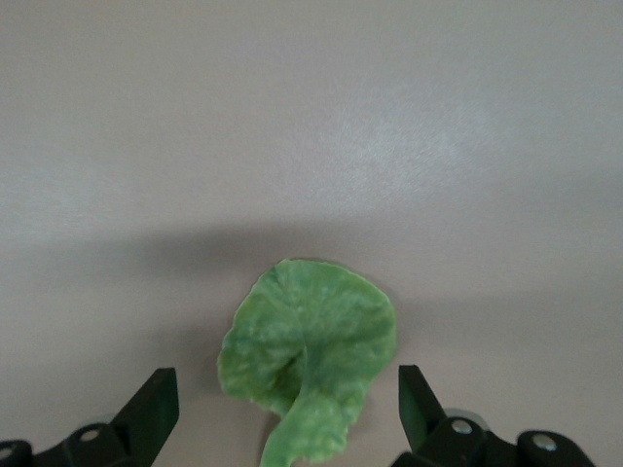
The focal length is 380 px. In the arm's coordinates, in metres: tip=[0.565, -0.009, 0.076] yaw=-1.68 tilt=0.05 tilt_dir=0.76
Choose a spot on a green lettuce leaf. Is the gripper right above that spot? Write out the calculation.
Green lettuce leaf: at (308, 344)
Where the gripper would land: (299, 319)
Gap right in the picture ≈ 0.005 m
Gap up in the picture ≈ -0.017 m
Picture right, in the arm's axes = (cos(yaw), sin(yaw)) = (cos(-1.68), sin(-1.68)) = (-0.109, -0.994)
Picture up, in the arm's axes = (-sin(yaw), cos(yaw)) = (0.994, -0.109)
Move = gap right * picture right + gap up * picture up = 0.005 * (-0.109, -0.994) + (-0.017) * (0.994, -0.109) = (-0.017, -0.003) m
New position = tip + move = (0.565, -0.009) + (-0.017, -0.003) = (0.548, -0.012) m
Distance to move = sqrt((-0.017)^2 + (-0.003)^2) = 0.017 m
Lined up (within 0.02 m)? 0.017 < 0.02, so yes
